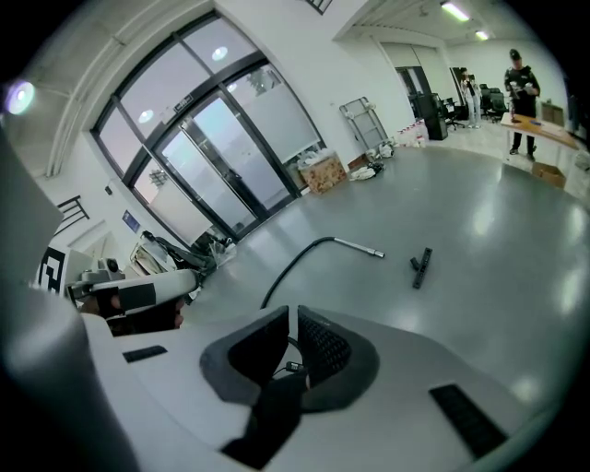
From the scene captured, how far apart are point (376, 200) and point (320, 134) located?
1.690 metres

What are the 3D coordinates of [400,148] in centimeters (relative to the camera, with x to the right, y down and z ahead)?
(197.0, -169.0, 192.2)

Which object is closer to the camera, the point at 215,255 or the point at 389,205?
the point at 389,205

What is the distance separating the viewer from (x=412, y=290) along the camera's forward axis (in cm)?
62.7

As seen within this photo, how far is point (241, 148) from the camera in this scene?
2000 mm

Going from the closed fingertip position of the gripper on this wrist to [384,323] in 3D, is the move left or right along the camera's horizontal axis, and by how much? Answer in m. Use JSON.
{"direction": "right", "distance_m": 0.504}

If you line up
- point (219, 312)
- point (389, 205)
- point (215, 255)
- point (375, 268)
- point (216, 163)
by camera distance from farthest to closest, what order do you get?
point (215, 255), point (216, 163), point (219, 312), point (389, 205), point (375, 268)

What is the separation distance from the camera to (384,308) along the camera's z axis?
668 mm

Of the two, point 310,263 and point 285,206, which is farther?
point 285,206

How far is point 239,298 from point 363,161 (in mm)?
2970

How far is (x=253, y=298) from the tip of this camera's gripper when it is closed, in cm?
140.5

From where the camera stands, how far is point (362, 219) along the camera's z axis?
1.277 meters

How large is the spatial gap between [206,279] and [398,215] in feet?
9.985

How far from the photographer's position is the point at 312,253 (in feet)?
4.387

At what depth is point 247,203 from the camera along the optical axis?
2472mm

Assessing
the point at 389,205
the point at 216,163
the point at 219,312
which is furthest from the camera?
the point at 216,163

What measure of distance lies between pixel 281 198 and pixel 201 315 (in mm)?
2365

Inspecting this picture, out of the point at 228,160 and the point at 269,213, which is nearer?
the point at 228,160

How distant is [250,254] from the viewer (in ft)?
6.692

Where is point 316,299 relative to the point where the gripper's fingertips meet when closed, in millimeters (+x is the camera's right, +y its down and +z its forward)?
(172, 384, 862)

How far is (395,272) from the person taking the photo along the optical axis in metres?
0.770

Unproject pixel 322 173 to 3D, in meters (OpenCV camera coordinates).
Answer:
(0.448, -1.062, 2.072)

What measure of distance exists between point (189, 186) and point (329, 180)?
2.474 m

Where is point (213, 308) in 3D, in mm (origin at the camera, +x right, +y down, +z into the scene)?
(-1064, 902, 1569)

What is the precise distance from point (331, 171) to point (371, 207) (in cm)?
111.8

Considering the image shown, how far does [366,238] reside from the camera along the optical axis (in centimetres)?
109.7

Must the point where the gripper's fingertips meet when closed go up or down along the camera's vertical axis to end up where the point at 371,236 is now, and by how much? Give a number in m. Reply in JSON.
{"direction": "up", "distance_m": 0.083}
